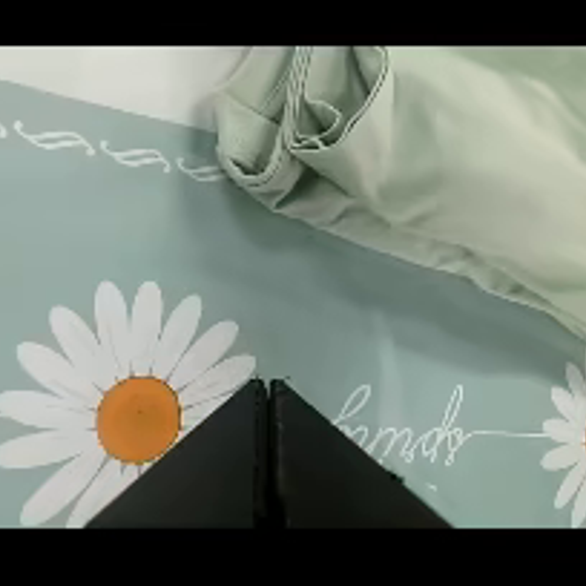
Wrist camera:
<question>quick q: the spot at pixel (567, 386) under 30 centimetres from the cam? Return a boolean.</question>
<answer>False</answer>
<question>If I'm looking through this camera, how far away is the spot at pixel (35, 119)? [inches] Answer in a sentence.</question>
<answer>Looking through the camera, the spot at pixel (35, 119) is about 11.0 inches away.</answer>
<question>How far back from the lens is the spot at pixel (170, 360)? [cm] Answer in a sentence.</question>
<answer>In camera coordinates, the spot at pixel (170, 360) has a depth of 30.6 centimetres.</answer>
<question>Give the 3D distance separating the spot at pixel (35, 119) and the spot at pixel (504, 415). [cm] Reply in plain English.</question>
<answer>Straight-line distance, the spot at pixel (35, 119) to the spot at pixel (504, 415): 30.2 centimetres.</answer>
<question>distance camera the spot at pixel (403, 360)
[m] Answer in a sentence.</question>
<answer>From the viewpoint of this photo, the spot at pixel (403, 360) is 0.374 metres away.</answer>
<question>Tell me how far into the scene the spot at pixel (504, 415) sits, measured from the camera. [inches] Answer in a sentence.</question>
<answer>From the viewpoint of this photo, the spot at pixel (504, 415) is 16.2 inches away.</answer>
